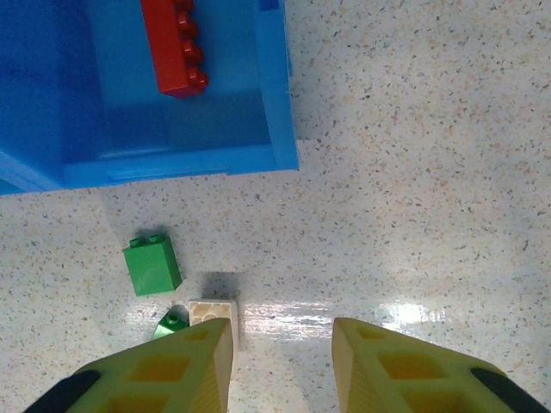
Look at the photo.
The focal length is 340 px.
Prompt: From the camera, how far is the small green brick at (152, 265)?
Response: Estimated at 0.248 m.

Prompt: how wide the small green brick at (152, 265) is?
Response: I'd say 0.035 m.

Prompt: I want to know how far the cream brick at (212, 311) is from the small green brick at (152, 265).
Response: ~0.056 m

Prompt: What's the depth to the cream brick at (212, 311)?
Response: It's 0.243 m away.

